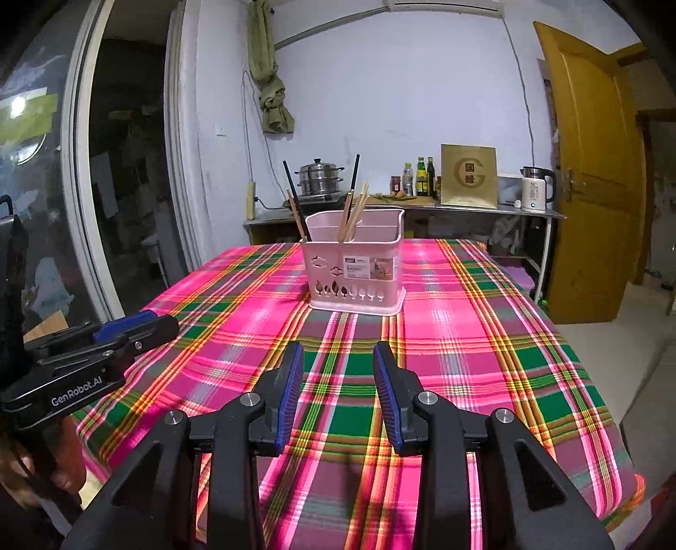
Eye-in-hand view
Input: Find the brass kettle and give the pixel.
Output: I don't see a brass kettle.
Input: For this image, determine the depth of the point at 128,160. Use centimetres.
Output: 197cm
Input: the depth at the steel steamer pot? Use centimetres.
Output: 141cm
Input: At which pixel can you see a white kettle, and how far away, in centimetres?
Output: 535,188, 95cm
